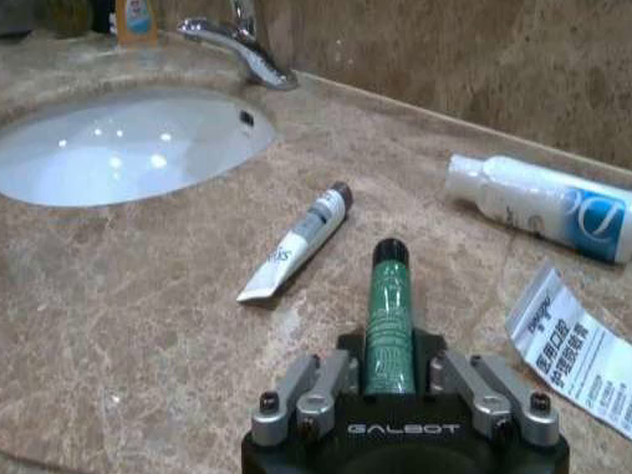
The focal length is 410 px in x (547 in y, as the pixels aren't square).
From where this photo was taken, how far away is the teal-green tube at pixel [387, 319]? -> approx. 8.4 inches
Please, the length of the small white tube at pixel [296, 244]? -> approx. 4.3 inches
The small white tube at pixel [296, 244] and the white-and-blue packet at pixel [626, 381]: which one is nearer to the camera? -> the white-and-blue packet
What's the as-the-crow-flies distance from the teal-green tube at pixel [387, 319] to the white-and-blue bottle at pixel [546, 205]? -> approx. 5.9 inches
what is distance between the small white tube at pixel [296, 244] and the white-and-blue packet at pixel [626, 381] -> approx. 8.0 inches
